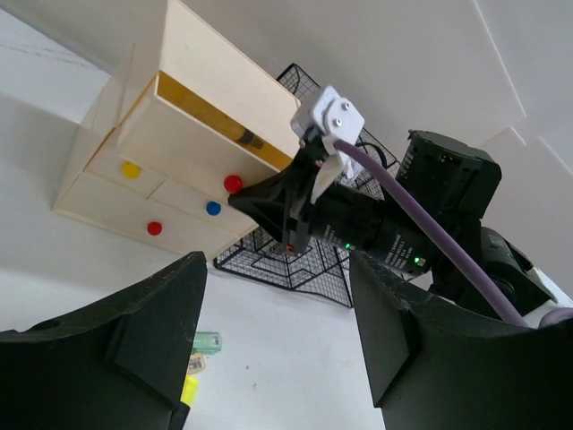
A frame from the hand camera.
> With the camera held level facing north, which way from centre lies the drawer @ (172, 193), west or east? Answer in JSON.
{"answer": "west"}
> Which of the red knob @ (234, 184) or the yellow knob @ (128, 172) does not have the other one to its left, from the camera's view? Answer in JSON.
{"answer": "the yellow knob"}
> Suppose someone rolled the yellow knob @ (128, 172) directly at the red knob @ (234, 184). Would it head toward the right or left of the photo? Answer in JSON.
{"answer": "right"}
